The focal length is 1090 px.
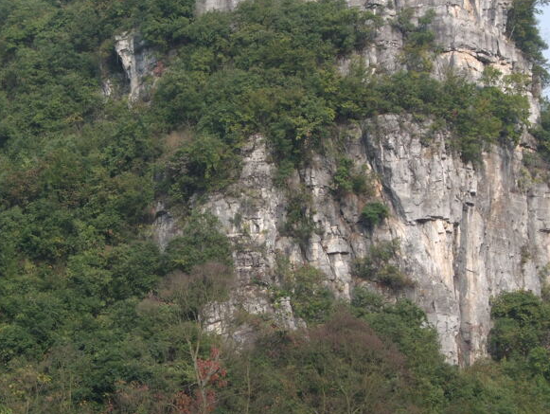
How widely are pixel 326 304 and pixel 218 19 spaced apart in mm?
10455

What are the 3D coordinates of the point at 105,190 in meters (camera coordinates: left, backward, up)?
(4.86, -31.19, 0.46)

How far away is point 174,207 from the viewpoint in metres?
30.1

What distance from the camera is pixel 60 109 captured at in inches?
1441

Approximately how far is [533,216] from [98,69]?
50.8ft

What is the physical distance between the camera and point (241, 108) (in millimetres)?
30491

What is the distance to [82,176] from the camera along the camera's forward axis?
104ft

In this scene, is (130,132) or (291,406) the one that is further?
(130,132)

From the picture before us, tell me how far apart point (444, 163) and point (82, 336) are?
11188 mm

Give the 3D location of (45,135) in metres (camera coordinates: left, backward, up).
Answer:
(7.61, -35.99, 2.36)

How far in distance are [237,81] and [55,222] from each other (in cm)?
657

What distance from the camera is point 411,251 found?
30175mm

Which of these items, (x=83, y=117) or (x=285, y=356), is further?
(x=83, y=117)

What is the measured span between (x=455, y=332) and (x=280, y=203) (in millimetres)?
5833

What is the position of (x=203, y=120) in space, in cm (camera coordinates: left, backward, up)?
(202, -3064, 242)

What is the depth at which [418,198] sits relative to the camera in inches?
1204

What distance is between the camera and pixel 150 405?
927 inches

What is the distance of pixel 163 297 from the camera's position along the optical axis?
27.3 metres

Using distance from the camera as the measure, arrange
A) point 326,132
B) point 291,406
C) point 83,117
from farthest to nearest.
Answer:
point 83,117, point 326,132, point 291,406

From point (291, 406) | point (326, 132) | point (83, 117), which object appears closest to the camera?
point (291, 406)

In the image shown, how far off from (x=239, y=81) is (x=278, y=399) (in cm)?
1144

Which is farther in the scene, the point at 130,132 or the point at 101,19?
the point at 101,19

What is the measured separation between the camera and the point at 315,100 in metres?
30.3
